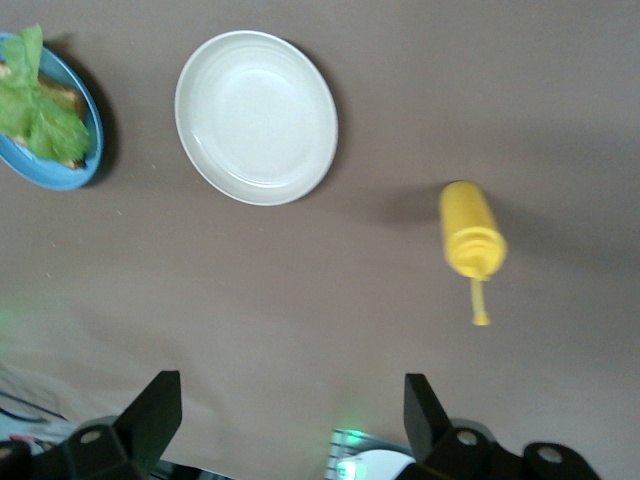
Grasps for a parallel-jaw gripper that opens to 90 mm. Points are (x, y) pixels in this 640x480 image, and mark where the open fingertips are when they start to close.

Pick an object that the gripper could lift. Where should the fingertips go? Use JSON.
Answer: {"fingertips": [[434, 249], [512, 233]]}

